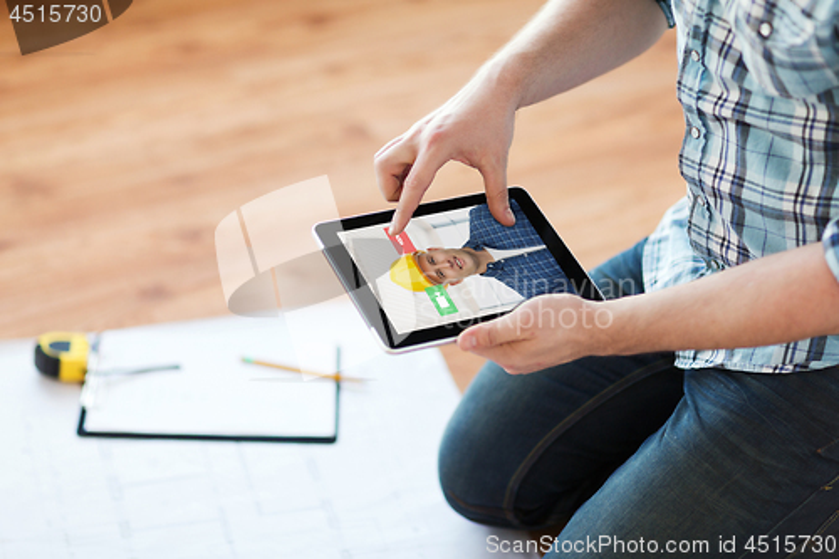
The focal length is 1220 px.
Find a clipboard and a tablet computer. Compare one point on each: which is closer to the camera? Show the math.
Clipboard: at (208, 385), depth ≈ 147.9 cm
Tablet computer: at (447, 267), depth ≈ 116.6 cm
Depths: 116.6 < 147.9
Closer: tablet computer
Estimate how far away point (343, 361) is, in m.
1.52
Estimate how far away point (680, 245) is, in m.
1.23
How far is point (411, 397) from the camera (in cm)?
150.3
